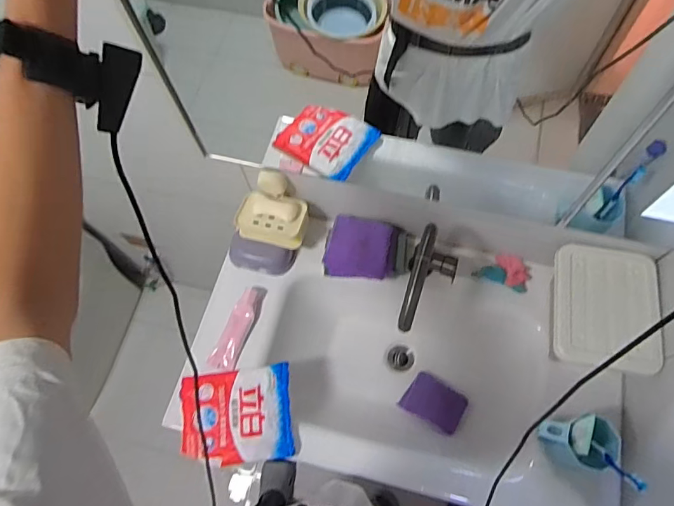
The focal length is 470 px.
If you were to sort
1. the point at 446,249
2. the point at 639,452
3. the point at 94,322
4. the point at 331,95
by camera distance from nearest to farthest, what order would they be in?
the point at 639,452, the point at 446,249, the point at 94,322, the point at 331,95

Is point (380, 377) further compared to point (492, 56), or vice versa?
point (380, 377)

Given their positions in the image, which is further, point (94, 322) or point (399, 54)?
point (94, 322)

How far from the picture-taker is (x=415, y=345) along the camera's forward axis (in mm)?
1017

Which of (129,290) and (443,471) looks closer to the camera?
(443,471)

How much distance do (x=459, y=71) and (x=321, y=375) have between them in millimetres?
689

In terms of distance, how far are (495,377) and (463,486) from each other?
0.735ft

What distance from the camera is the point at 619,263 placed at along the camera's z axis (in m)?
0.803

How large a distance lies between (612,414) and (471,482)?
0.977 feet

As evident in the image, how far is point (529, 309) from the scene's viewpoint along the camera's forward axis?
911 mm

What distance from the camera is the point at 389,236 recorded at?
0.923 metres

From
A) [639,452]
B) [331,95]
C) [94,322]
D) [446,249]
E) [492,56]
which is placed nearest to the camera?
[639,452]

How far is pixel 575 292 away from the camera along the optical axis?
0.787 metres

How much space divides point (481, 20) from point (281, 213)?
505 millimetres

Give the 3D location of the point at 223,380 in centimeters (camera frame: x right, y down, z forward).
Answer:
(-21.2, 23.9, 88.5)

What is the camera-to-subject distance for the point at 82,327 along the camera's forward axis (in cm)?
162.1

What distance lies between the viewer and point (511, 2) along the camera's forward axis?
0.745 m

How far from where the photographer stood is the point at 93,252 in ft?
5.160

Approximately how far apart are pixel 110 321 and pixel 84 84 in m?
1.499

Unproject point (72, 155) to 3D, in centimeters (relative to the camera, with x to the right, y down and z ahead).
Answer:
(-20.5, -7.6, 37.1)

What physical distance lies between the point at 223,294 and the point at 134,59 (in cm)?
64.9

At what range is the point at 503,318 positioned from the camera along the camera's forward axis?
0.941 meters

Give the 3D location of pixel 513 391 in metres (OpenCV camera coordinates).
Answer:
(0.354, 0.276, 0.916)
